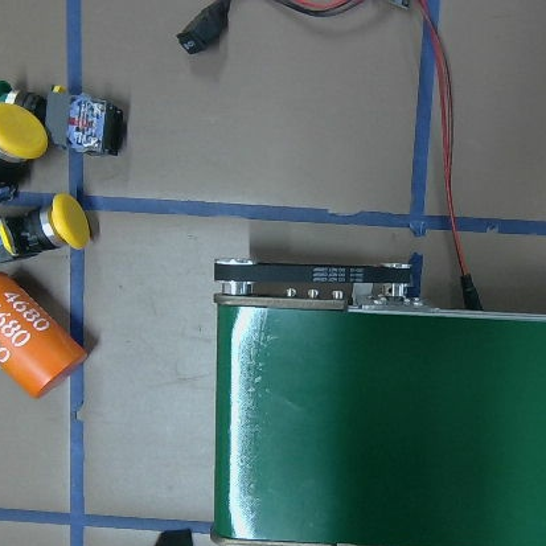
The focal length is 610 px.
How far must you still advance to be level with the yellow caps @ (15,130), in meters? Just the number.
0.230
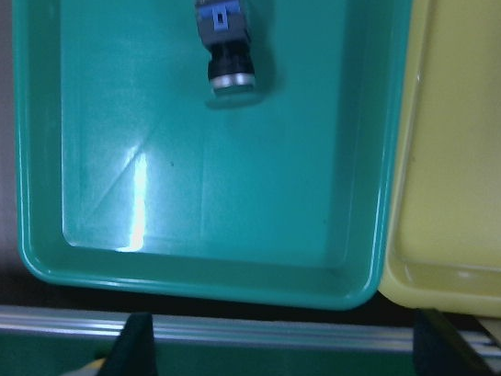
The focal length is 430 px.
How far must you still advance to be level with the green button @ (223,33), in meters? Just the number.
0.102
